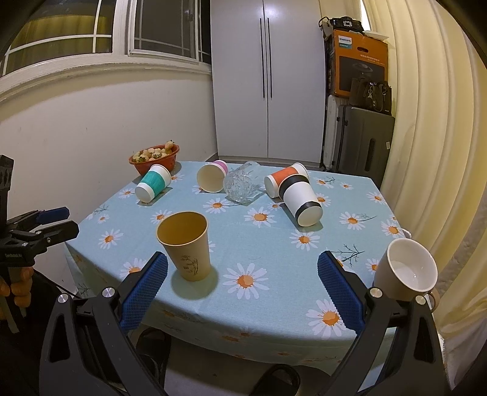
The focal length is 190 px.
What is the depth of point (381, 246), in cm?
27.9
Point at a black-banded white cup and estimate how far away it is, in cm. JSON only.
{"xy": [301, 198], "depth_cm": 34.0}
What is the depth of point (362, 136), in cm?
94.0
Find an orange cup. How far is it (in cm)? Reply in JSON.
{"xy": [281, 179], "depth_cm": 41.4}
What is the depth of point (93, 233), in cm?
34.4
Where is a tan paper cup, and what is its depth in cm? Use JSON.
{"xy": [187, 245], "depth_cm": 20.7}
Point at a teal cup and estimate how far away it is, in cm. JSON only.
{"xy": [152, 183], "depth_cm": 43.9}
